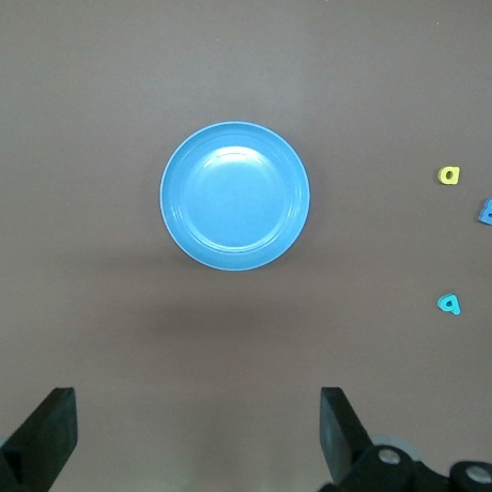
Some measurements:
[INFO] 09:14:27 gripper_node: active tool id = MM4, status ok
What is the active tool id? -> MM4
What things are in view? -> A blue plate, three small colorful letter-shaped pieces, and black gripper fingers over a grey-brown surface.
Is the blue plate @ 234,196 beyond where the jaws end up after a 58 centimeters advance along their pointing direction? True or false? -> False.
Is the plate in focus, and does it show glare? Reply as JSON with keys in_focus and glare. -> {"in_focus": true, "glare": true}
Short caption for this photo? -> Plate and small letters on a tabletop
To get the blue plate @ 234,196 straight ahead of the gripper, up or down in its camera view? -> Up, as the camera sees it.
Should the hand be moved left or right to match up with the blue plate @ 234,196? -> Hmm, right.
